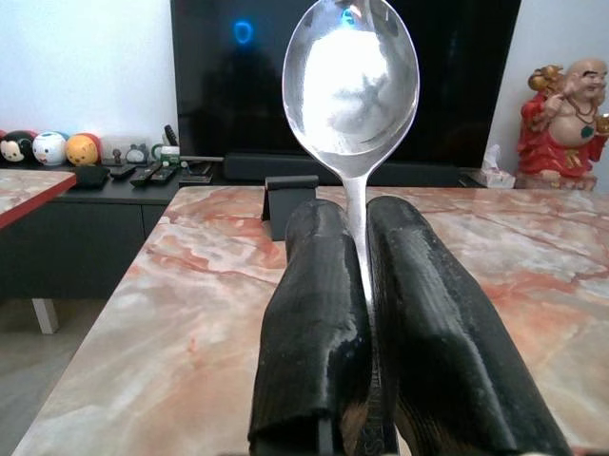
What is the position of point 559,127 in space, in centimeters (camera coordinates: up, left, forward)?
(32.1, -88.6, 128.4)

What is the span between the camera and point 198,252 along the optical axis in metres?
0.467

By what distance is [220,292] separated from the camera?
1.260 ft

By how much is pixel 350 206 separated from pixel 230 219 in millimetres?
474

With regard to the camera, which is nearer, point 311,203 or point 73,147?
point 311,203

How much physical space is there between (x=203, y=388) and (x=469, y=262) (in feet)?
1.130

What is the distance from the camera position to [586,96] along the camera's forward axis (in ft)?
4.187

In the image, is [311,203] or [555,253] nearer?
[311,203]

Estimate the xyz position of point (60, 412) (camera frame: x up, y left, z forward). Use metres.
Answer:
(-0.126, 0.158, 0.246)

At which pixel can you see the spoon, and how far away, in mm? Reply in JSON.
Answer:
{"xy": [351, 81], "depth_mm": 118}

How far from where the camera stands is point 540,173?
52.63 inches

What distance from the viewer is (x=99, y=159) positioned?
1.417 m

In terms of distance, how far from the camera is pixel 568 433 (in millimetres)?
242

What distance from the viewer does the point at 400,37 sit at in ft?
0.382

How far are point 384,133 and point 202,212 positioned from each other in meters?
0.512

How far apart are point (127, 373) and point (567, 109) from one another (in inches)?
60.14

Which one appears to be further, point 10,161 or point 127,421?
point 10,161

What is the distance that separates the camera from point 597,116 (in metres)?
1.294
